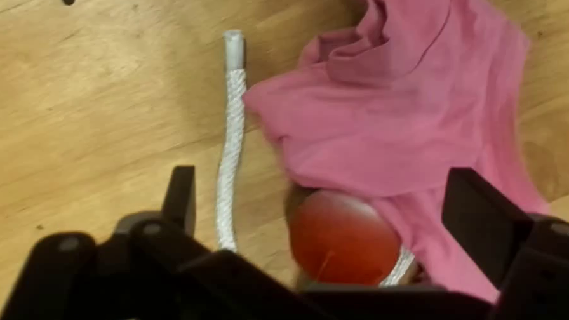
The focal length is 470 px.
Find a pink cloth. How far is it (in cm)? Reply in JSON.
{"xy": [391, 110], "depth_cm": 32.4}
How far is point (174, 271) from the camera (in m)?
0.10
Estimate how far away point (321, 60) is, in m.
0.33
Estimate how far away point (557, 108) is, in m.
0.38
